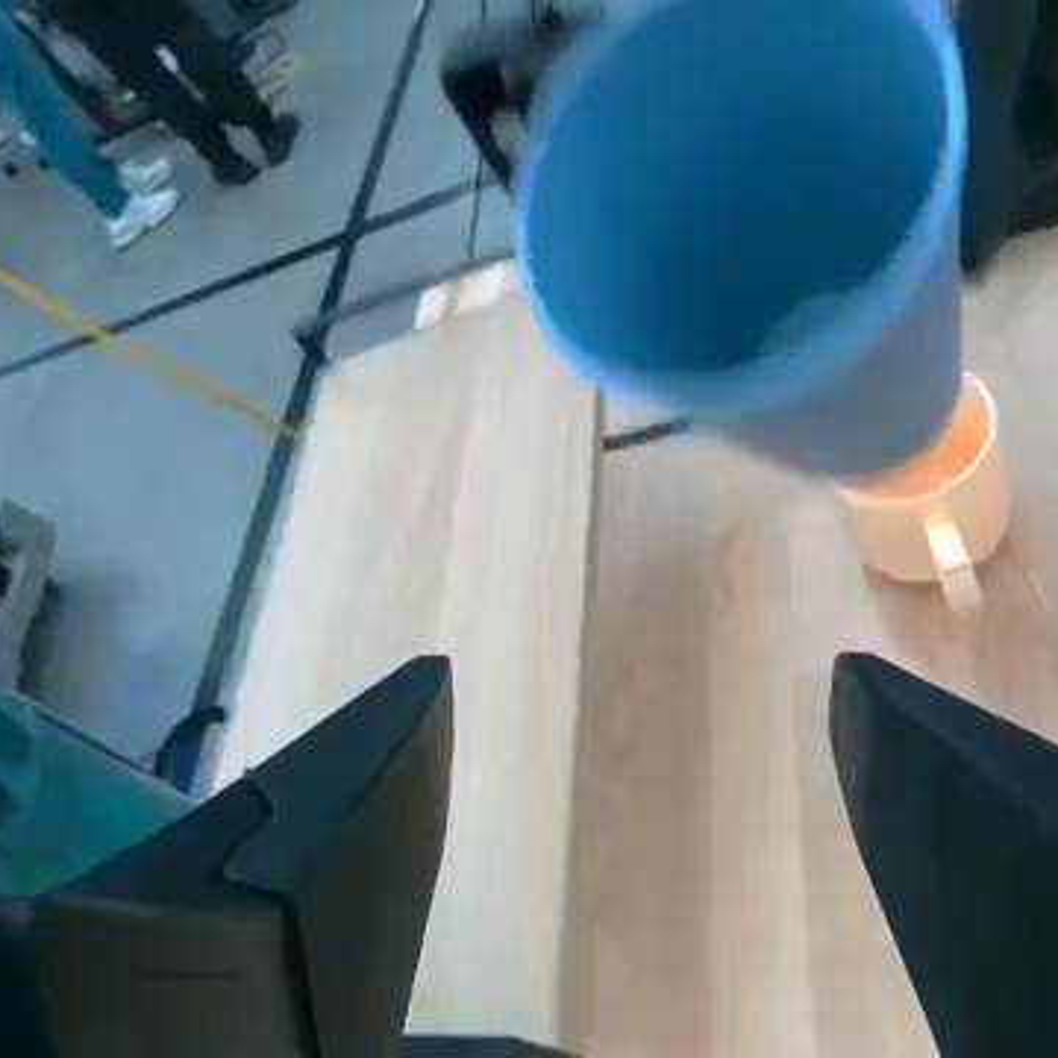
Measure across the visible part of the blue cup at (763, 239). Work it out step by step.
Actual span ≈ 7.5 cm
Endpoints: (518, 239), (956, 239)
Span in pixels = 956 - 518 = 438 px
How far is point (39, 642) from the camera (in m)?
2.513
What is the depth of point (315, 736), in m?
0.083
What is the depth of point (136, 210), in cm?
362.9
